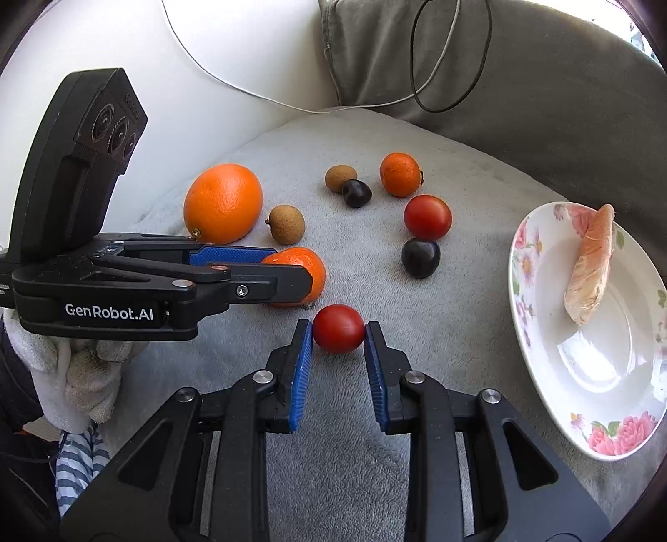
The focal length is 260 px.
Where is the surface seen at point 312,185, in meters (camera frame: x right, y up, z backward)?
(-0.021, 0.073, -0.233)

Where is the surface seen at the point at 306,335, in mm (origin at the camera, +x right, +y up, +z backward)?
(-12, -31, -106)

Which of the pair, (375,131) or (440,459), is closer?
(440,459)

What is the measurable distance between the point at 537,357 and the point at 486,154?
229mm

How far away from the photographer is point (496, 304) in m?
0.131

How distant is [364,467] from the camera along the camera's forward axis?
0.090m

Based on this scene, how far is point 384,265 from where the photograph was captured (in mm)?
165

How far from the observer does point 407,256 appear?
0.151m

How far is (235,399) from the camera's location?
66mm

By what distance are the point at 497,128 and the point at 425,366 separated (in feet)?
0.859

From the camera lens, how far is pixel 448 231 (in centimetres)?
16.2

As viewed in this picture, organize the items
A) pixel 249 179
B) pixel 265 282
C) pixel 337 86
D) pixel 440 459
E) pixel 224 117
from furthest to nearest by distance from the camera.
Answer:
1. pixel 337 86
2. pixel 224 117
3. pixel 249 179
4. pixel 265 282
5. pixel 440 459

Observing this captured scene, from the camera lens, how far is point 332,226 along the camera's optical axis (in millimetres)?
196

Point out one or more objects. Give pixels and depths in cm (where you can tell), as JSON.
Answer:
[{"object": "white wall", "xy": [187, 62]}, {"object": "small red tomato", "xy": [339, 328], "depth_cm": 11.2}]

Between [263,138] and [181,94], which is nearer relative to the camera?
[181,94]

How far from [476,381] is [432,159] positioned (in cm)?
20.8

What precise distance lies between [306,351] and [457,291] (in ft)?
0.323

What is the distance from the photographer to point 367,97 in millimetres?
335
